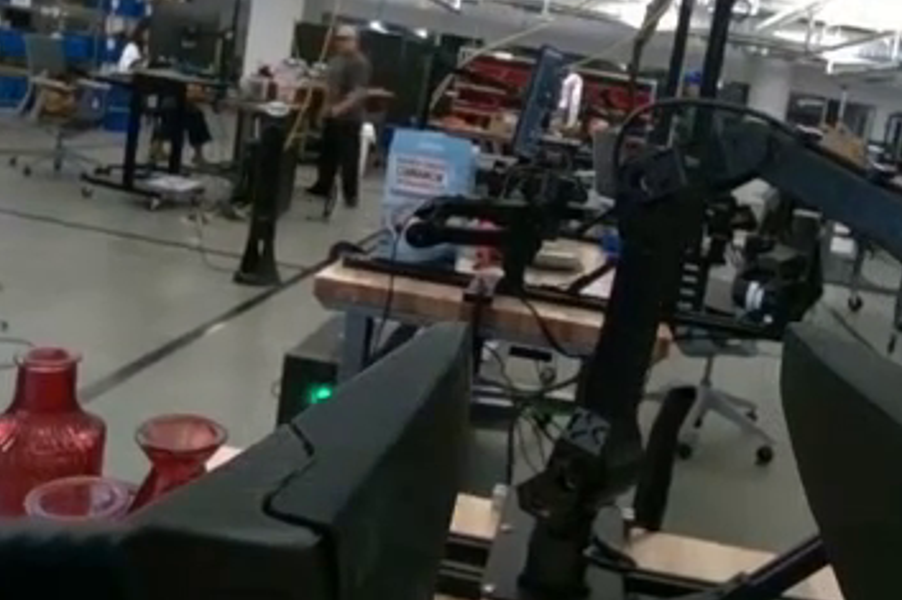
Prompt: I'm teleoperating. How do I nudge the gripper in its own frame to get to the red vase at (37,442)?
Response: left by 274 mm, then down by 191 mm, then forward by 250 mm

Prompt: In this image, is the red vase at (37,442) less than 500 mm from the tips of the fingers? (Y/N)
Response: Y

